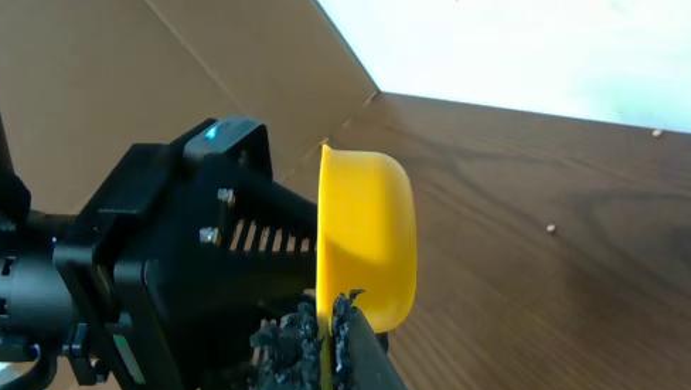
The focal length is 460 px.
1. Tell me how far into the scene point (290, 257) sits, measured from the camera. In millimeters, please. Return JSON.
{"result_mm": 154}
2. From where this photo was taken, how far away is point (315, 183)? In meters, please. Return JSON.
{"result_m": 0.764}
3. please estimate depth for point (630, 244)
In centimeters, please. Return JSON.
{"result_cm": 37.3}
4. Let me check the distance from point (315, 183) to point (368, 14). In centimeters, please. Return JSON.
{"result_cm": 27.8}
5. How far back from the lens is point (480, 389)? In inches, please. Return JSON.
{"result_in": 14.2}
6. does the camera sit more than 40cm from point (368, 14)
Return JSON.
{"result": true}
